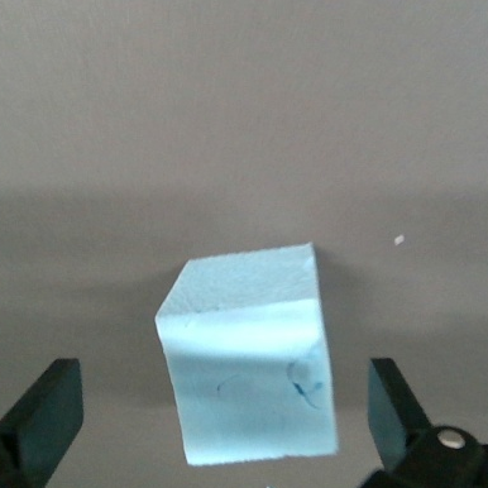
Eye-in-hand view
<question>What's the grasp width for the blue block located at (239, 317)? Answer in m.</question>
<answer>0.056 m</answer>
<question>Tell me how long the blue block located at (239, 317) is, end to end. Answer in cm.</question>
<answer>8.5 cm</answer>
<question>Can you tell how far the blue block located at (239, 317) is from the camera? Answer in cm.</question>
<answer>16.9 cm</answer>
